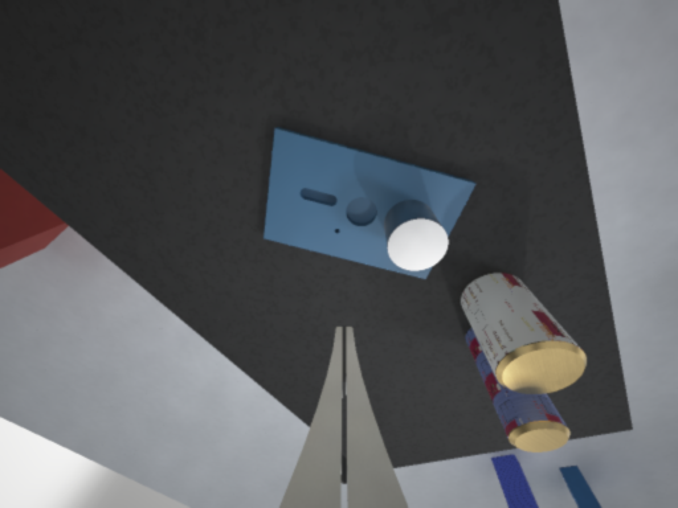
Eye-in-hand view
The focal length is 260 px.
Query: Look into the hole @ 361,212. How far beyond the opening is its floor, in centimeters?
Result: 1 centimeter
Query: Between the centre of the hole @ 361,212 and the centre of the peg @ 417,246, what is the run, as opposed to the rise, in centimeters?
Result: 5 centimeters
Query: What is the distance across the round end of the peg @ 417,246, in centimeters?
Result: 5 centimeters
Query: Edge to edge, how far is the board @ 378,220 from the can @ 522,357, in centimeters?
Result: 5 centimeters
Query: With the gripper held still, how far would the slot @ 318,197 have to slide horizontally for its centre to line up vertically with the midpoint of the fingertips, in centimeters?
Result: 4 centimeters
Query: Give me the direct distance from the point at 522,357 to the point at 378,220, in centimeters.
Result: 18 centimeters
